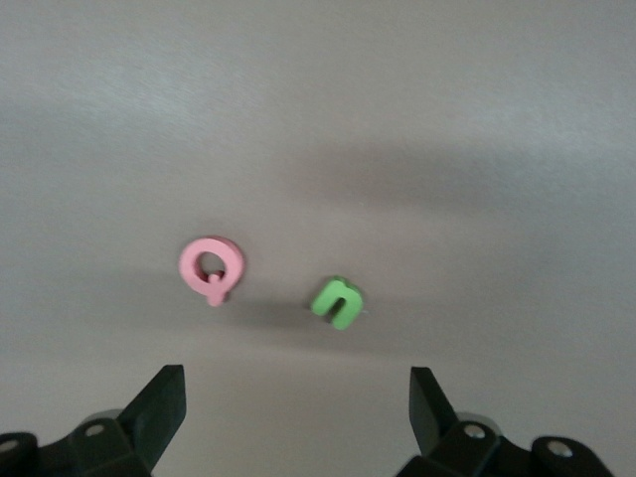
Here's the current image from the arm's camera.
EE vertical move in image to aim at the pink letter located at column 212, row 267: up
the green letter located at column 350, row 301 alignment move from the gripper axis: right by 2.6 centimetres, up by 2.5 centimetres
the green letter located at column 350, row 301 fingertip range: 6.4 centimetres
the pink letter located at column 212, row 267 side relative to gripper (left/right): left
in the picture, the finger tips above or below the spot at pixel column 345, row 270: below
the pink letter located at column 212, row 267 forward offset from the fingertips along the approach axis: 5.8 centimetres
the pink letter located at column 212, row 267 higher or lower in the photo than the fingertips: higher
